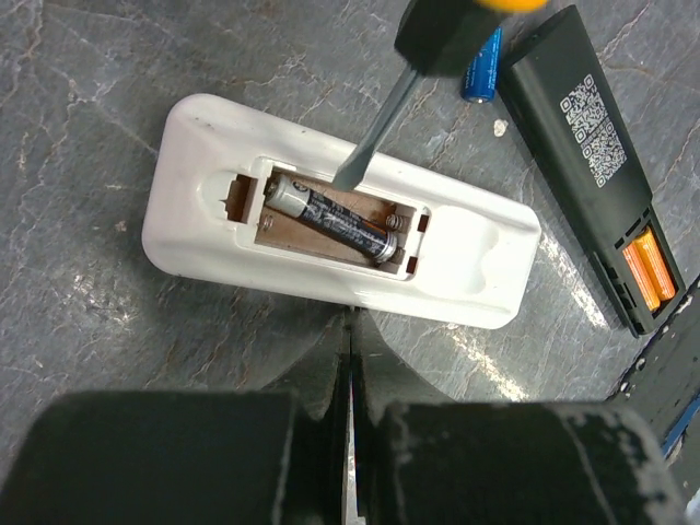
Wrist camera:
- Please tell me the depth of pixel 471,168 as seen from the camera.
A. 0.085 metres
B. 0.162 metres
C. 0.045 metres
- B. 0.162 metres
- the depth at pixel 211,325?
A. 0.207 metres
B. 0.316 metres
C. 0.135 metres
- C. 0.135 metres
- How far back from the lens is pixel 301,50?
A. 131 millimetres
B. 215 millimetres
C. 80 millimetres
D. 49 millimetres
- A. 131 millimetres
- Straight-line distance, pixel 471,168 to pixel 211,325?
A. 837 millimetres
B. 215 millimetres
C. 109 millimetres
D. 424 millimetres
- C. 109 millimetres
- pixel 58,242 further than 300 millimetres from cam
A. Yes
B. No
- B. No
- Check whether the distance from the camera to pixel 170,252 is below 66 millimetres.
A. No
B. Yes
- A. No
